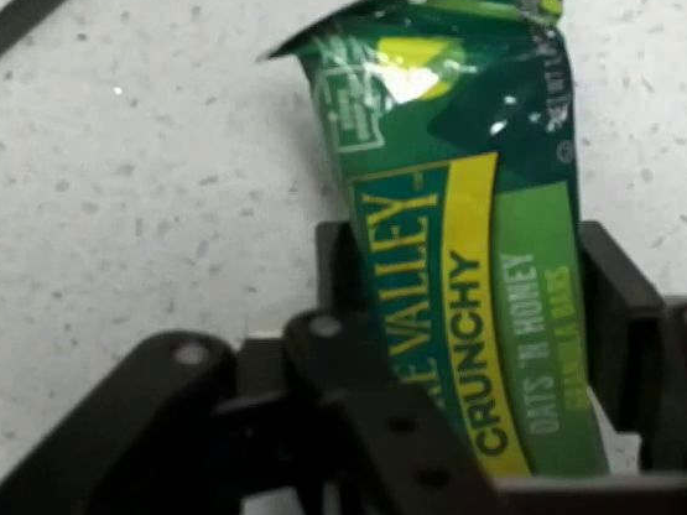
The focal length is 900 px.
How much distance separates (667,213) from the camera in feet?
0.677

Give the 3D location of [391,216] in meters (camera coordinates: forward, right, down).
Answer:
(0.150, 0.008, -0.007)

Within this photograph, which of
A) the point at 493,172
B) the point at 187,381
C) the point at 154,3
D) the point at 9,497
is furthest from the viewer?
the point at 154,3

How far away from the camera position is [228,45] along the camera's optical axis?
18.8 cm

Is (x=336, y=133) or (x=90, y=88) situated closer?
(x=336, y=133)

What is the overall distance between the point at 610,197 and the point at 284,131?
0.074 meters

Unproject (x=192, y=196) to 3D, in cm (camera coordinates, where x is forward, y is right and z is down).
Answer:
(19.5, -3.3, -1.3)

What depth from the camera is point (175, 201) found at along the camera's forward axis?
19.5cm

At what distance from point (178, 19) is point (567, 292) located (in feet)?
0.317

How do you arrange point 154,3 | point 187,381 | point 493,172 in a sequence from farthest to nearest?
1. point 154,3
2. point 493,172
3. point 187,381

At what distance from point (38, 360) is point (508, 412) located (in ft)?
0.341

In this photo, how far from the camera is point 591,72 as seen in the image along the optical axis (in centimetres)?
19.7

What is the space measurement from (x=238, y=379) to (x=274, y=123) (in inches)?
3.18

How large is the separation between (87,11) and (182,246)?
0.178 feet

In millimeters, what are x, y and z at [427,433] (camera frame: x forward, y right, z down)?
(97, 9, 18)

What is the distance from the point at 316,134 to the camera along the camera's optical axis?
0.194 m

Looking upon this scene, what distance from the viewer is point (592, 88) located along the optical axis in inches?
7.80

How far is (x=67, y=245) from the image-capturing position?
194 millimetres

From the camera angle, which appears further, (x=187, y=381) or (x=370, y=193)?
(x=370, y=193)

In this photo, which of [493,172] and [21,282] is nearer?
[493,172]

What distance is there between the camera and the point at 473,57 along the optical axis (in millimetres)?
143

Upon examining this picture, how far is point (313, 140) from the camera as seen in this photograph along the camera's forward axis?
19.5 centimetres

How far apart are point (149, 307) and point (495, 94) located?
9.5cm
